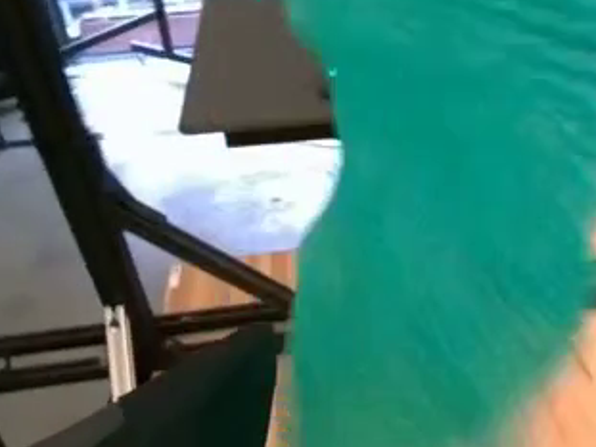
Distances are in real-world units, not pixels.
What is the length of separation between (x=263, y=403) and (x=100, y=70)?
3457 mm

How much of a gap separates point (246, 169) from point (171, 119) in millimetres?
563

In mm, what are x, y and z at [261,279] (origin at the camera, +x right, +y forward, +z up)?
(-36, 683, -61)

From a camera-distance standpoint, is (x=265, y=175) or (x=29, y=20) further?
(x=265, y=175)

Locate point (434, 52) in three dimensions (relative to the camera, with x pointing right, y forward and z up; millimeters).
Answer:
(25, 112, 31)

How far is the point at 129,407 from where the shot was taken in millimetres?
76

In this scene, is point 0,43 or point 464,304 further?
point 0,43

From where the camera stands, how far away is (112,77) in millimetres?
3253

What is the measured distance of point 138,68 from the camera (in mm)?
3308

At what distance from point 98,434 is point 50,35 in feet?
1.670

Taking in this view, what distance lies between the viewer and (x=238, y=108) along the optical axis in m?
0.936

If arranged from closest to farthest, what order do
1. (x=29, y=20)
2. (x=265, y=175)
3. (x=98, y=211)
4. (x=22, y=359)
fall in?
(x=29, y=20) → (x=98, y=211) → (x=22, y=359) → (x=265, y=175)

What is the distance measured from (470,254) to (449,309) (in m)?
0.011

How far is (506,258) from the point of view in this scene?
0.371 feet

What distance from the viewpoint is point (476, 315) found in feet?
0.377

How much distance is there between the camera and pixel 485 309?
114mm

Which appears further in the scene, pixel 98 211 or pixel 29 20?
pixel 98 211

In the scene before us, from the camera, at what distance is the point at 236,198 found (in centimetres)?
237.5

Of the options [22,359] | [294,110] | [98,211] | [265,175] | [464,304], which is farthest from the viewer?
[265,175]

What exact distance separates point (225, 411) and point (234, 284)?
596mm

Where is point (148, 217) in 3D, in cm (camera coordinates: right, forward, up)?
(-14.0, 62.5, 0.5)

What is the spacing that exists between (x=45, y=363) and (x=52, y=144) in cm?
30.8

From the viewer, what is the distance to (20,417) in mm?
1557
